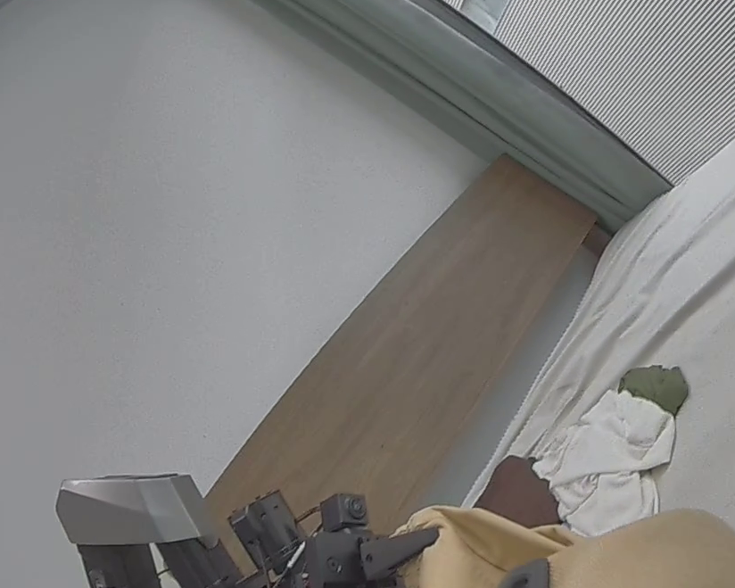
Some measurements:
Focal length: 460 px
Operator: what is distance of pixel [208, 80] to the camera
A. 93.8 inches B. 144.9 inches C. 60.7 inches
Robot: C.
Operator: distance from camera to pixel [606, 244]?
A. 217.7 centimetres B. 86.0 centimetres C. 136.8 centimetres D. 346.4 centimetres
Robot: C.
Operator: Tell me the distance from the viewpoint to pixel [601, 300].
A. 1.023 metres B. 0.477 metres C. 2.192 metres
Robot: A.
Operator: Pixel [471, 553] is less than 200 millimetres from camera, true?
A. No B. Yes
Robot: A.
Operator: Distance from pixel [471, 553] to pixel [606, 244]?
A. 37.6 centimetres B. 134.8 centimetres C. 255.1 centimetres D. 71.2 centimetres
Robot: B.
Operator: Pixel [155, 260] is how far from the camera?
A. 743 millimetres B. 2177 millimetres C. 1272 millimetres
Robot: C.
